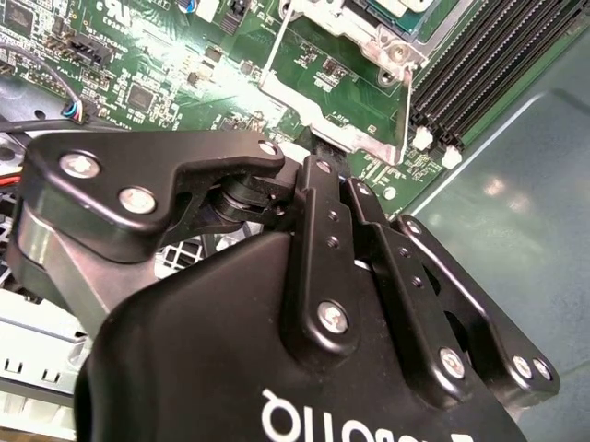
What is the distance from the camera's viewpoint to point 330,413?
6.2cm

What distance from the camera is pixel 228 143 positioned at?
11.2cm

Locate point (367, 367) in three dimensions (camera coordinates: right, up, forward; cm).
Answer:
(1.5, -3.0, 7.3)

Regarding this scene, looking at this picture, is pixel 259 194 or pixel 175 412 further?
pixel 259 194

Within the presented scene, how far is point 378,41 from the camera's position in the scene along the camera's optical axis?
0.536ft

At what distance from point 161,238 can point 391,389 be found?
5.6cm

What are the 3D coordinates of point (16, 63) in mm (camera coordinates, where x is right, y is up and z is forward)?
(-135, 76, 176)

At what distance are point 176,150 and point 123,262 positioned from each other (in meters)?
0.034

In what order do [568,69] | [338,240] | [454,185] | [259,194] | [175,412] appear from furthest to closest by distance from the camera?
[454,185], [568,69], [259,194], [338,240], [175,412]

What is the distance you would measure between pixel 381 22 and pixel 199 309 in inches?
5.90

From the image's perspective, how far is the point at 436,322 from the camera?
0.083m

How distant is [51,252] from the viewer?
75 millimetres

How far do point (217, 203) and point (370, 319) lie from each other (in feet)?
0.217

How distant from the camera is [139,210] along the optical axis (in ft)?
0.242

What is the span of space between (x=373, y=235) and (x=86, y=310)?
7.5cm

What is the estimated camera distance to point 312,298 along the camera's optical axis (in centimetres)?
7.2

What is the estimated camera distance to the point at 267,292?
0.077 m

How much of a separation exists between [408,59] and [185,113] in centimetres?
11.4

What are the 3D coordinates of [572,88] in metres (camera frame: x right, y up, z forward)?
(0.124, 0.058, 0.160)

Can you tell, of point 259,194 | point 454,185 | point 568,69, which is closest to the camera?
point 259,194

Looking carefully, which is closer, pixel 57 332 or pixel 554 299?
pixel 57 332

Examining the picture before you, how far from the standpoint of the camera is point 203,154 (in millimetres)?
101

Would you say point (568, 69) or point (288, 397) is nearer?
point (288, 397)
